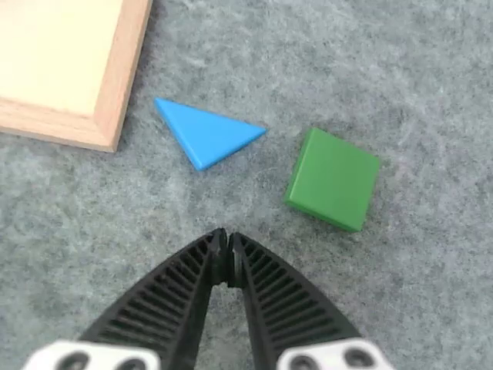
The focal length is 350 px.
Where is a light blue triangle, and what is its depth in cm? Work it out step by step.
Pixel: (209, 136)
Opposite edges: (195, 167), (210, 112)
Span in pixels = √((210 − 195)² + (167 − 112)²) = 57 px
Real span ≈ 2.4 cm
Depth = focal length × real span ÷ span in pixels = 350 × 2.4 ÷ 57 = 14.7 cm
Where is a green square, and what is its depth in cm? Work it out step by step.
Pixel: (334, 176)
Opposite edges: (295, 166), (371, 193)
Span in pixels = √((371 − 295)² + (193 − 166)²) = 81 px
Real span ≈ 3.6 cm
Depth = focal length × real span ÷ span in pixels = 350 × 3.6 ÷ 81 = 15.6 cm
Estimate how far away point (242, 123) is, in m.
0.149
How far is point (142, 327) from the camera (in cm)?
8.4
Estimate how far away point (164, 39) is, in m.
0.155
